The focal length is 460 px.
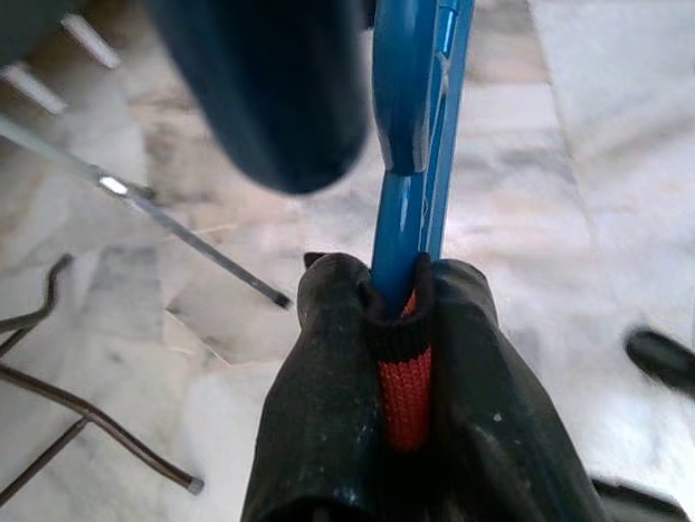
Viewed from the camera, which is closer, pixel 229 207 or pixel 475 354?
pixel 475 354

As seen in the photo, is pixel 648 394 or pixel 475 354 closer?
pixel 475 354

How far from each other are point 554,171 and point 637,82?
267 mm

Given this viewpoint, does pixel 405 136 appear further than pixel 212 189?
No

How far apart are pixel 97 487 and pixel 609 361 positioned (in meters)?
0.971

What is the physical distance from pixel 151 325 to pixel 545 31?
1.077m

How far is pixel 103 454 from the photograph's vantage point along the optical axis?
89.5cm

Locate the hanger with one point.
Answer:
(411, 116)

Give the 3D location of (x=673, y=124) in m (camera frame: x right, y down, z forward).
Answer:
(0.638, -0.267, 0.866)

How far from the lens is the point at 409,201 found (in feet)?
0.254

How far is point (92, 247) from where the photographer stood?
107.5cm

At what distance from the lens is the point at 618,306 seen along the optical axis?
77.3 cm

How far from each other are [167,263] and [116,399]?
0.982 feet

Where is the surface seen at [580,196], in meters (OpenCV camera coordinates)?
(0.449, -0.125, 0.856)

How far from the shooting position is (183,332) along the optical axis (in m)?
0.942

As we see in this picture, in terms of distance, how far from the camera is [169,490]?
33.25 inches

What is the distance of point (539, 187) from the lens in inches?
34.61

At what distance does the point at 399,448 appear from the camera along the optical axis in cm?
6.1
